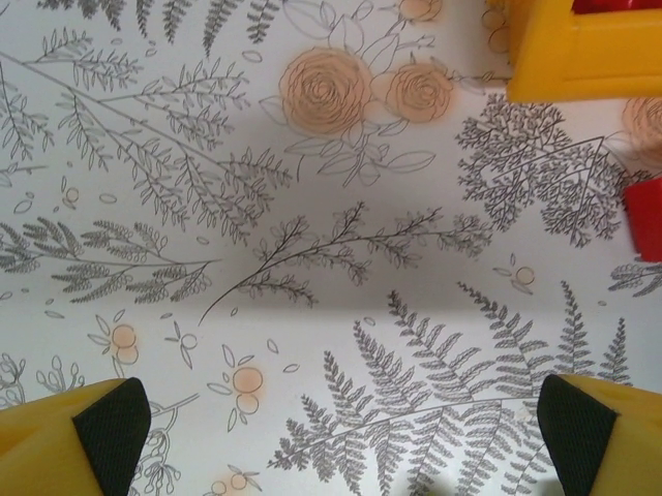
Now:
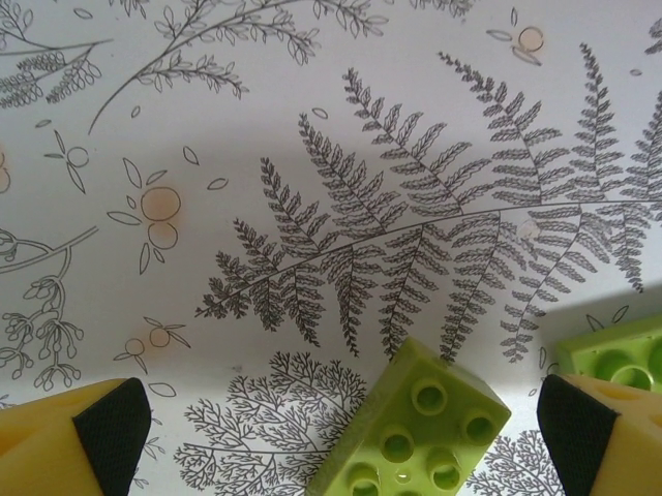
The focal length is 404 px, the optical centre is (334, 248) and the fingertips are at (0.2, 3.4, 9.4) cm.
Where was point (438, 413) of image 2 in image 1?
out of view
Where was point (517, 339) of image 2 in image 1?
out of view
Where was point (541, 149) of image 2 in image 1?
[532, 355]
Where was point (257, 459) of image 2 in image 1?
out of view
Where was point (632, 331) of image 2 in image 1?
out of view
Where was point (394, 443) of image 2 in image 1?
out of view
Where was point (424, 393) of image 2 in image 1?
out of view
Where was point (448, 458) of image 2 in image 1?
out of view
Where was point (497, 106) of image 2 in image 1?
[500, 323]
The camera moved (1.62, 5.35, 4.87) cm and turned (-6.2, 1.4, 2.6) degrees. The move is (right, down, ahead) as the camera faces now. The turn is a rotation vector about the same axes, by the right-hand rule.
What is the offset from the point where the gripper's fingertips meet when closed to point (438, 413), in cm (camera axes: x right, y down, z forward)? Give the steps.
Match in image 1: out of view, so can't triangulate
Estimated depth ≈ 11.5 cm
Right of the camera = (x - centre x) * depth / focal length = (438 - 334) * 11.5 / 404 = 3.0 cm
Down from the camera = (y - centre y) * depth / focal length = (413 - 248) * 11.5 / 404 = 4.7 cm
Offset = (right, down, depth) - fingertips = (3.0, 4.7, 11.5) - (0.2, 3.4, 9.4) = (2.8, 1.3, 2.1) cm
Would the fingertips close on that exact spot? no
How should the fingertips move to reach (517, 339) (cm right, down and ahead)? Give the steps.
Match in image 1: out of view, so can't triangulate
Estimated depth ≈ 12.8 cm
Right of the camera = (x - centre x) * depth / focal length = (517 - 334) * 12.8 / 404 = 5.8 cm
Down from the camera = (y - centre y) * depth / focal length = (339 - 248) * 12.8 / 404 = 2.9 cm
Offset = (right, down, depth) - fingertips = (5.8, 2.9, 12.8) - (0.2, 3.4, 9.4) = (5.6, -0.5, 3.4) cm
Would the fingertips close on that exact spot? no
